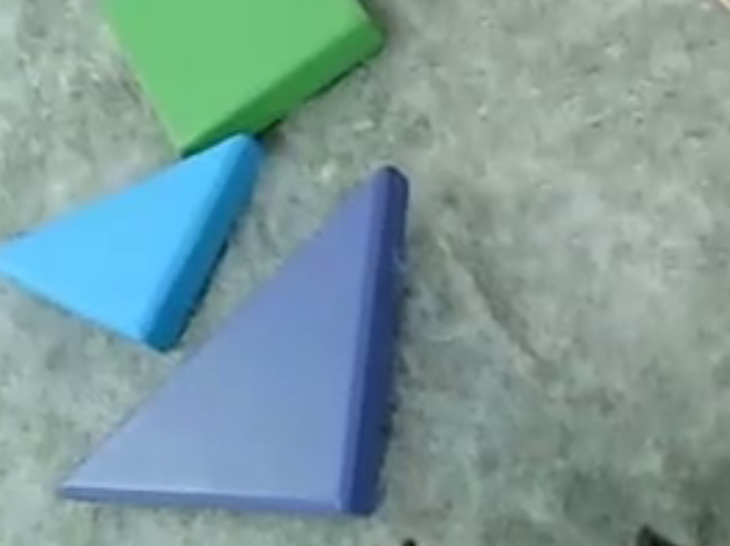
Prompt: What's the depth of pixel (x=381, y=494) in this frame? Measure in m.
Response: 0.160

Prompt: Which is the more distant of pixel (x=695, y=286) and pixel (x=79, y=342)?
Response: pixel (x=79, y=342)

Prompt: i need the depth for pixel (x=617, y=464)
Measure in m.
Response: 0.147

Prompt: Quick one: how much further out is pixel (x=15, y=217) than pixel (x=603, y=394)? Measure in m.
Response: 0.055

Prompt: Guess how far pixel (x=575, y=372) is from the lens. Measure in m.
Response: 0.153

